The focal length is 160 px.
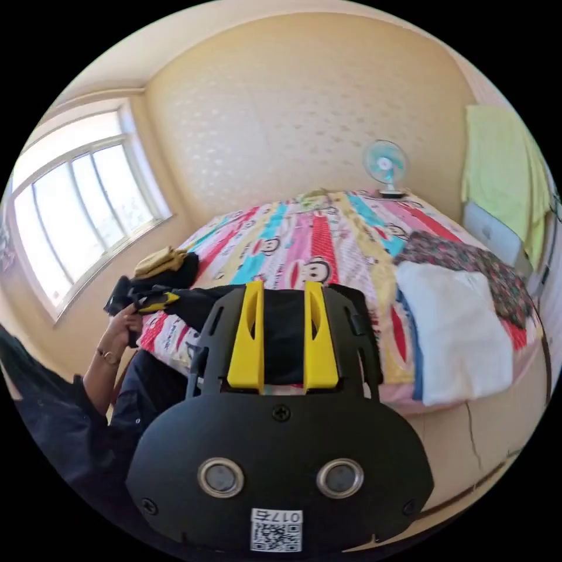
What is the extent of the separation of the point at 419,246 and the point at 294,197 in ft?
4.464

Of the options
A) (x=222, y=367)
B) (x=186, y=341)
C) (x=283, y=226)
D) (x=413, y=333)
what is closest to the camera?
(x=222, y=367)

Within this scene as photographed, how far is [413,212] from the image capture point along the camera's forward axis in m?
0.769

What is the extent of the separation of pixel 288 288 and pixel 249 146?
1.604 m

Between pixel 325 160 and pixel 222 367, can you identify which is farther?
pixel 325 160

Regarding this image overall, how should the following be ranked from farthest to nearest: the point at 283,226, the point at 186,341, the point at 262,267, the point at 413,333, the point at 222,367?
the point at 283,226, the point at 262,267, the point at 186,341, the point at 413,333, the point at 222,367

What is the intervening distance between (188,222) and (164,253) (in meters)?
1.557

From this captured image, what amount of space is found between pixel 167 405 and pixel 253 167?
1932 mm

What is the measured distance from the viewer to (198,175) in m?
1.567

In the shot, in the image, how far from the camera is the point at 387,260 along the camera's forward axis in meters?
0.532

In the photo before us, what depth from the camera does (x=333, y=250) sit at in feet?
2.189

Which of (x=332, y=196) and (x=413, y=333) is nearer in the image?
(x=413, y=333)

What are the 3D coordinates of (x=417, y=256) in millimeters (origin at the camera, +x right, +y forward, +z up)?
(503, 476, 113)

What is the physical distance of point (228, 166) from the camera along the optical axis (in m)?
1.452

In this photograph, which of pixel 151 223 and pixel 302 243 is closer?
pixel 302 243

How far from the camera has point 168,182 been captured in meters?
1.563

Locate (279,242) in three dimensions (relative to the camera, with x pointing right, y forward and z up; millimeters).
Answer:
(-7, 878, 245)

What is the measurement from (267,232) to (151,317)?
0.820 metres

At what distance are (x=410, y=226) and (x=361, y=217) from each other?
0.298 m

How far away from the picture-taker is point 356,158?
3.766 feet

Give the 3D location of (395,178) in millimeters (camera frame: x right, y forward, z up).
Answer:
(936, 968, 885)

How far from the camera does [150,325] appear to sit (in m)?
0.588

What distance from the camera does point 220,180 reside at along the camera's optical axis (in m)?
1.579
